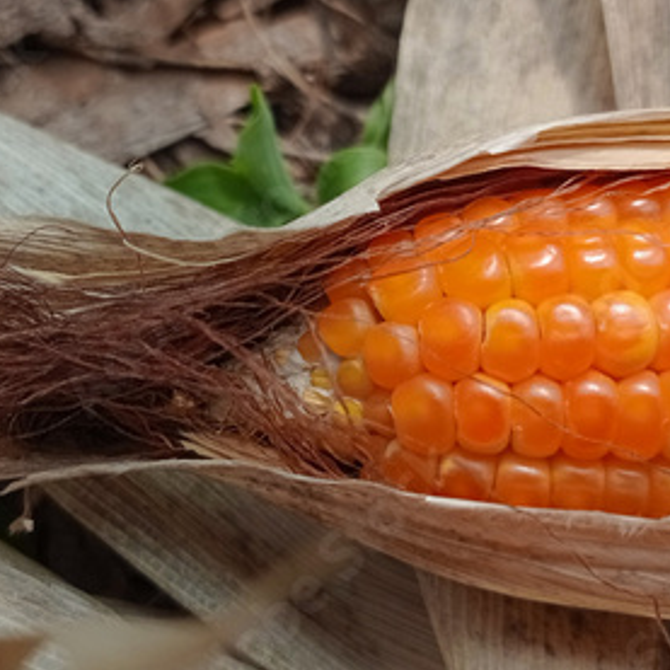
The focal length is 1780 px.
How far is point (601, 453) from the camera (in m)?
0.16
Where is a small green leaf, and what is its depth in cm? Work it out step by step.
Location: (267, 163)
Edges: (250, 90), (286, 221)
Size in pixels = √((286 − 250)² + (221 − 90)²) = 136 px
True size ≈ 1.6 cm
Depth = focal length × true size ÷ size in pixels = 1780 × 1.6 ÷ 136 = 20.9 cm
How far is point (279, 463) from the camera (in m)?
0.17
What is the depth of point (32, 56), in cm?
22.3
